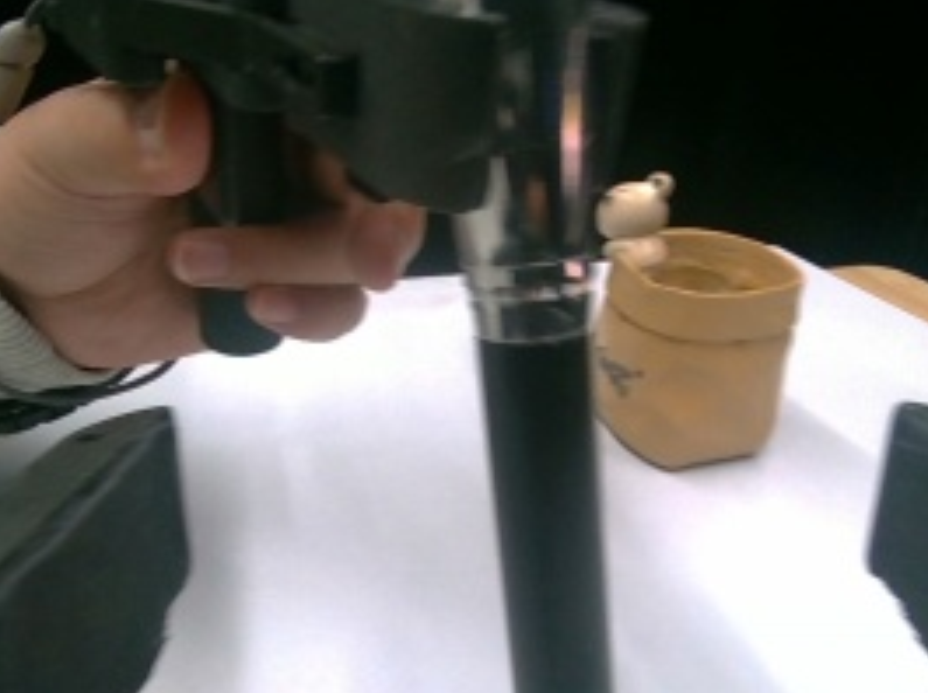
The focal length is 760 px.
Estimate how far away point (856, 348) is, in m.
0.409
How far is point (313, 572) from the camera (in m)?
0.252
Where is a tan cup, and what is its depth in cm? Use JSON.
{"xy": [691, 327], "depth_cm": 27.7}
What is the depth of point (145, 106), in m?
0.146
